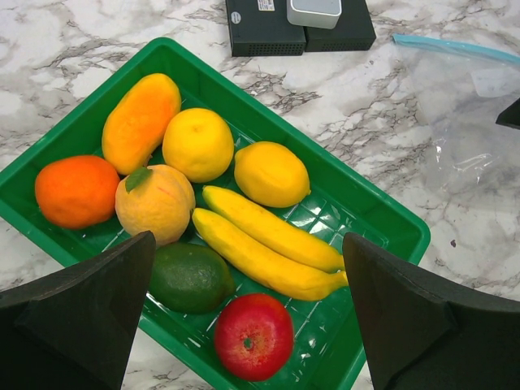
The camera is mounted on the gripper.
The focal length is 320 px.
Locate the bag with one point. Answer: (471, 139)
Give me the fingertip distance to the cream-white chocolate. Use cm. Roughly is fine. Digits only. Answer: Not in the image
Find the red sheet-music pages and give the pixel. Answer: Not found
